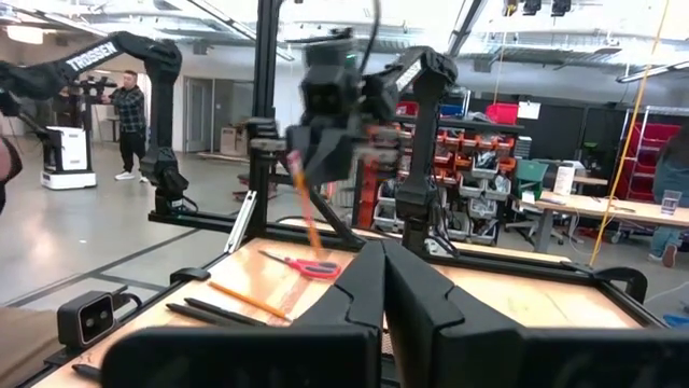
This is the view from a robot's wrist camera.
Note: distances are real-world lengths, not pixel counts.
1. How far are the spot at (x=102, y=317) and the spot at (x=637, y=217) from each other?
That's roughly 8.5 ft.
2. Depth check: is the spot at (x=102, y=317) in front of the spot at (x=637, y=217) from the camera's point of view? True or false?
true
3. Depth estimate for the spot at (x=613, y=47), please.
I'd estimate 13.1 ft.
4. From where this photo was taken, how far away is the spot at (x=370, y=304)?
0.2 ft.
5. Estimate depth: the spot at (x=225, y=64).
Depth: 14.6 ft.
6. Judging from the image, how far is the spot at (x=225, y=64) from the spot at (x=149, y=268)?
Just about 10.0 ft.
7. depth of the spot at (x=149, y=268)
7.7 ft or so.
